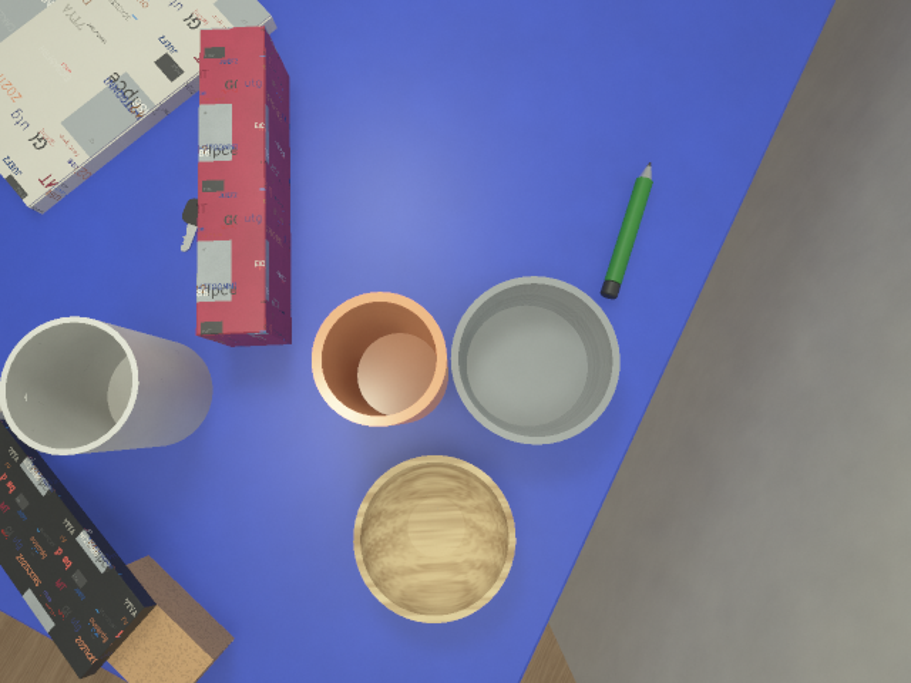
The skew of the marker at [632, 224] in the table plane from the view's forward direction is 18°.
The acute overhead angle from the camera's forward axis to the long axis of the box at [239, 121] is 3°.
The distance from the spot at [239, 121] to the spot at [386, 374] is 18.0cm.
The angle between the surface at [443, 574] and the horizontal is 41°.
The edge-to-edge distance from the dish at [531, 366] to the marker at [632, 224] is 2.3cm.
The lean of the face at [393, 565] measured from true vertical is 43°.
